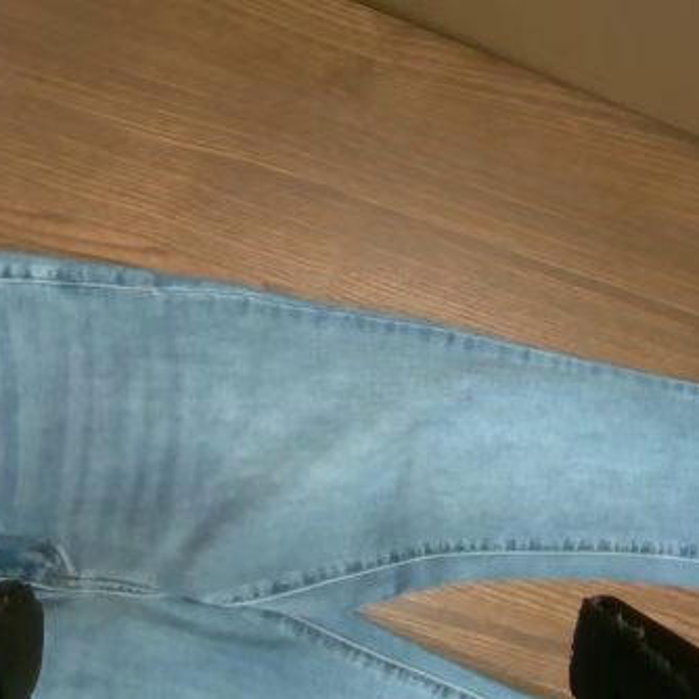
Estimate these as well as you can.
In which direction and by how much should the end effector translate sideways to align with the denim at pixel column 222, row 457 in inches?
left by 2.5
How far forward until the jaws are level with the denim in inches? Number only.
13.1
